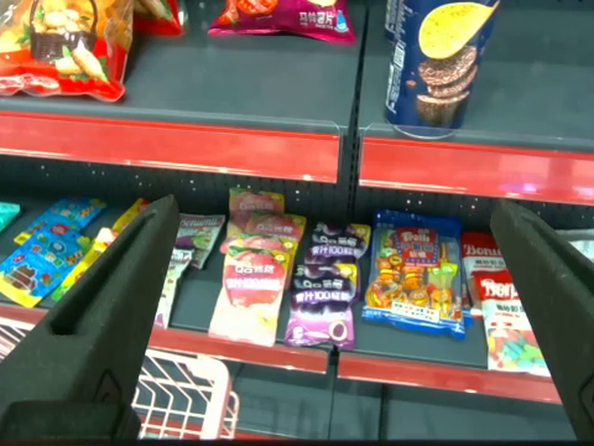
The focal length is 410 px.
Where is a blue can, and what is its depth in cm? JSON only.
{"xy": [444, 26], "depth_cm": 26.8}
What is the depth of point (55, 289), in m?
0.74
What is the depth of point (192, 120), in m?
0.35
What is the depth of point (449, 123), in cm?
31.8
